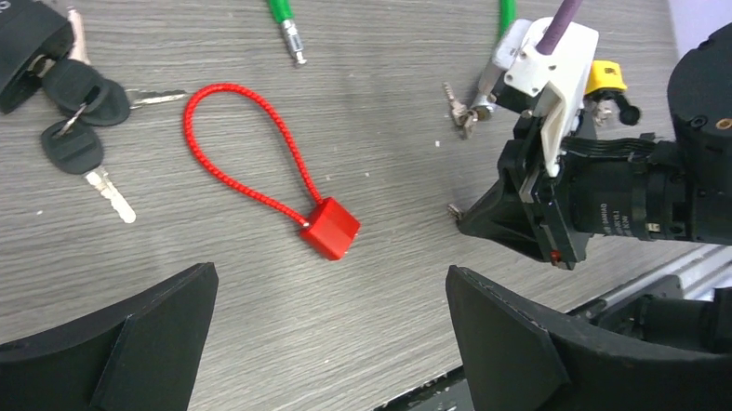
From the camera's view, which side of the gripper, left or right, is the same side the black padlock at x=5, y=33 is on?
left
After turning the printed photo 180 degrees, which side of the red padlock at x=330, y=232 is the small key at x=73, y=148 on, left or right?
right
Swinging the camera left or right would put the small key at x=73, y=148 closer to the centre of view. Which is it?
left
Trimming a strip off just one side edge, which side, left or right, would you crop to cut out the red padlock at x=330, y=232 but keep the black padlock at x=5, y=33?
right
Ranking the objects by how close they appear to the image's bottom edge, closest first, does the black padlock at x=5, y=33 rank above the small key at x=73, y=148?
no
